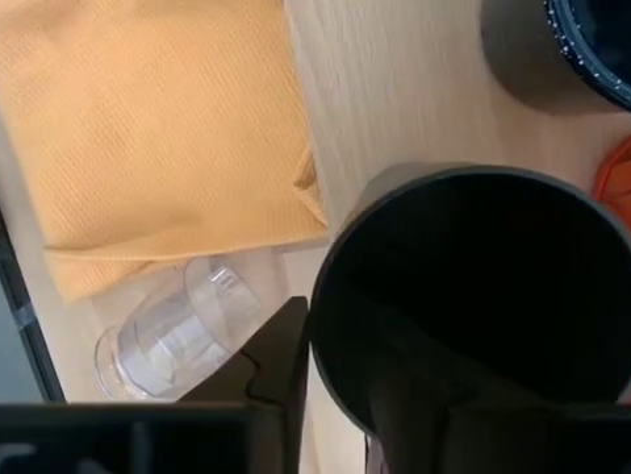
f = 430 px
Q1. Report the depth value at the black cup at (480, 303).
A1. 6.2 inches

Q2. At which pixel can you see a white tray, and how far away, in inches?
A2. not in view

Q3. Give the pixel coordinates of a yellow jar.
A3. not in view

